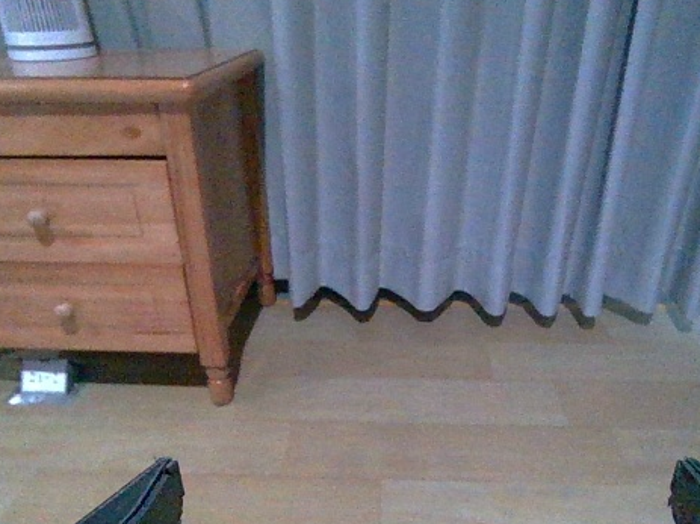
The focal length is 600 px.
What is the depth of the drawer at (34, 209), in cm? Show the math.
Actual size: about 14.1 cm
Opposite edges: (34, 260), (36, 159)
Apparent size = sqrt((36 - 34)^2 + (260 - 159)^2) = 101 px
Distance from the camera = focal length * actual size / apparent size = 600 * 14.1 / 101 = 83.8 cm
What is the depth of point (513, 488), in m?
0.851
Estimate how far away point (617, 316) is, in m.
1.260
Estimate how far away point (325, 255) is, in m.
1.164
